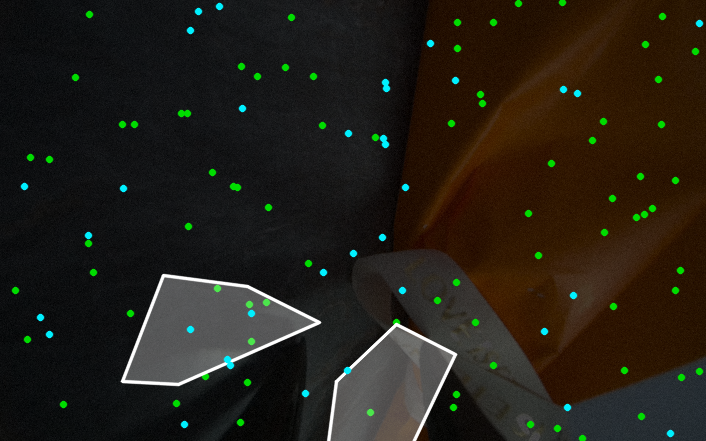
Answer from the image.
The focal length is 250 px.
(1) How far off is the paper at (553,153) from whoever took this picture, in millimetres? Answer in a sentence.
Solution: The depth is 77 mm.
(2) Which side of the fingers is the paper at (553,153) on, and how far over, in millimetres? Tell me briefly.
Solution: 62 mm right.
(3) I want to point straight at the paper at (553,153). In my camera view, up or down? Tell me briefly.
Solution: In the picture, up.
